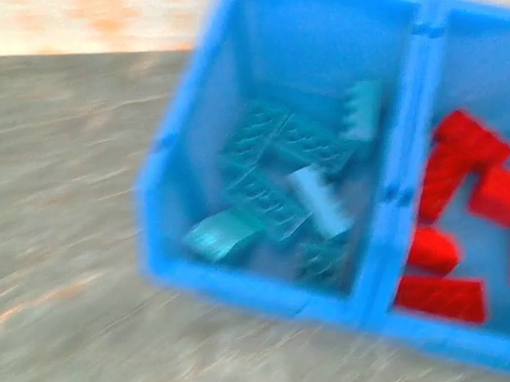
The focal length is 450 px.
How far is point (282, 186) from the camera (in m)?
0.368
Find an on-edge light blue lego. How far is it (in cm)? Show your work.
Location: (315, 195)
Endpoints: (307, 210), (333, 194)
Size in pixels = sqrt((333 - 307)**2 + (210 - 194)**2) = 31 px
Actual size ~ 2.4 cm
Distance = focal length * actual size / size in pixels = 450 * 2.4 / 31 = 34.8 cm
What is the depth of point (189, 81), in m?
0.296
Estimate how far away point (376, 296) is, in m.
0.279
